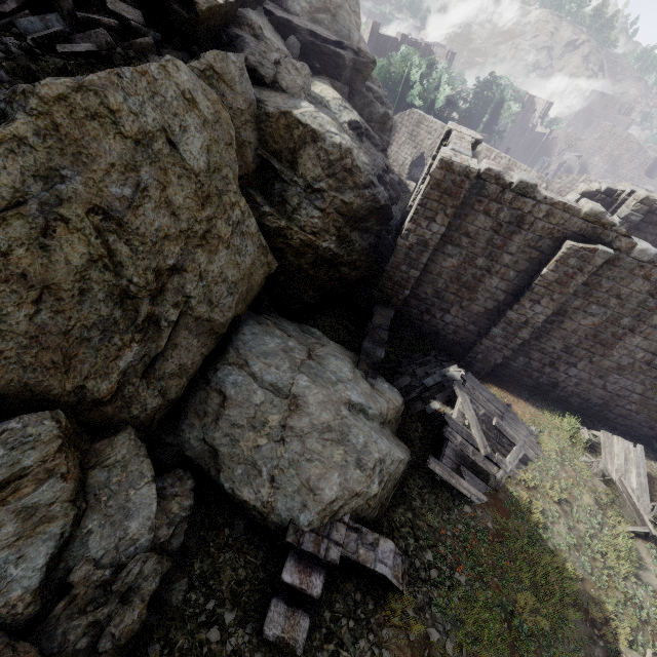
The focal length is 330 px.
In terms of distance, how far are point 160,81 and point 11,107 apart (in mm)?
2897

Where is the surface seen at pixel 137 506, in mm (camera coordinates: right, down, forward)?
(-3772, 3509, 6473)

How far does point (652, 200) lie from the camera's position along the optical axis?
53.4 feet

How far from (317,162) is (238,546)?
11.3 m

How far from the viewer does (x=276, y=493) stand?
764cm

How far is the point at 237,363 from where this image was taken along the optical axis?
944 cm

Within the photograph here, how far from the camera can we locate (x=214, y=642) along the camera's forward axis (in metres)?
6.23

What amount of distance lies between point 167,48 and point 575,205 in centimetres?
1295

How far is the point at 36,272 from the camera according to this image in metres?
5.52

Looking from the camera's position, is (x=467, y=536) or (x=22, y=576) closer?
(x=22, y=576)

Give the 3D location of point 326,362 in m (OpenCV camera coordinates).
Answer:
(-0.05, 1.11, 10.64)

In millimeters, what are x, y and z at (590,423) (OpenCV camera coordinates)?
(11933, 4320, 14945)

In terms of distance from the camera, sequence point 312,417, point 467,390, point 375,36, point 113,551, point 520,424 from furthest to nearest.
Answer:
point 375,36 > point 520,424 > point 467,390 > point 312,417 > point 113,551

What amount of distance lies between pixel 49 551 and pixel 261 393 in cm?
483

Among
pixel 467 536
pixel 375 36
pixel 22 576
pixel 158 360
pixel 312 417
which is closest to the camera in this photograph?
pixel 22 576

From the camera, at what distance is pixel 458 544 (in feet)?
29.6

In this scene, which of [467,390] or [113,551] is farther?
[467,390]

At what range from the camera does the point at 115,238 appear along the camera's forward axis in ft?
21.1

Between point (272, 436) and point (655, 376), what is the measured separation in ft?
50.0

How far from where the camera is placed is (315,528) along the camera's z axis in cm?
740

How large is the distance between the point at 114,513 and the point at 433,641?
7.20 m

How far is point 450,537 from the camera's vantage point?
358 inches
